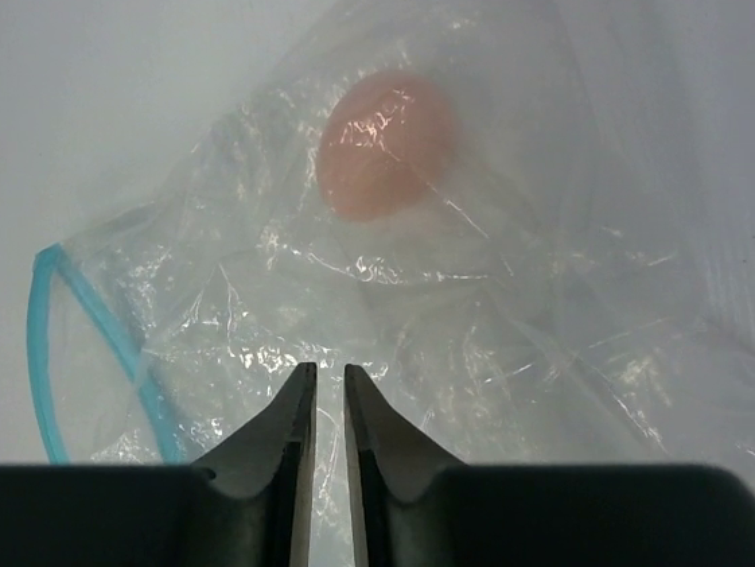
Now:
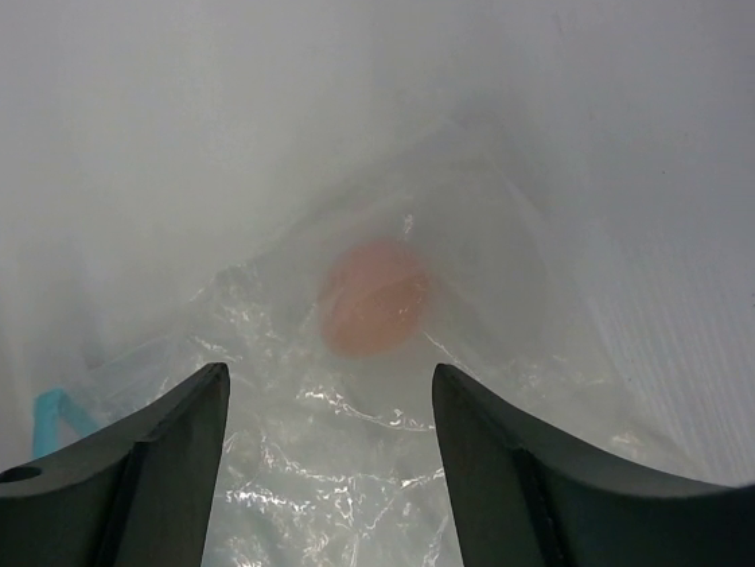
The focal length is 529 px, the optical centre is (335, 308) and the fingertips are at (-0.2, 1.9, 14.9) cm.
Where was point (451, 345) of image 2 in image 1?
[473, 209]
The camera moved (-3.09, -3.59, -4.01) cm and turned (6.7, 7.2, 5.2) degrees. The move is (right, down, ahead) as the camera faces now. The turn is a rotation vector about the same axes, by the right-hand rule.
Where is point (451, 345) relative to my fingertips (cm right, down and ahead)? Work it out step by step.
Same point in image 1: (473, 209)
Lens distortion: small
Corrected for the turn = (473, 209) rotated by (-6.7, -7.2, -5.2) degrees = (396, 265)
Shift in y = 265 - 345 = -80 px
Pixels from centre = 265 - 308 = -43 px
Depth = (focal length · move down - pixels from centre · move ahead) / shift = (529 · (-3.59) - (-43) · (-4.01)) / (-80) = (-1899.11 - 172.43) / (-80) = -2071.54 / (-80) = 25.9 cm
Right of the camera = (x - centre x) · depth / focal length = (451 - 335) · 25.9 / 529 = 5.7 cm
Down from the camera = (y - centre y) · depth / focal length = (345 - 308) · 25.9 / 529 = 1.8 cm
From the fingertips = (right, down, depth) - fingertips = (5.7, 1.8, 25.9) - (-0.2, 1.9, 14.9) = (5.9, -0.1, 11.0) cm
If I closed now, would that point be between the fingertips? no
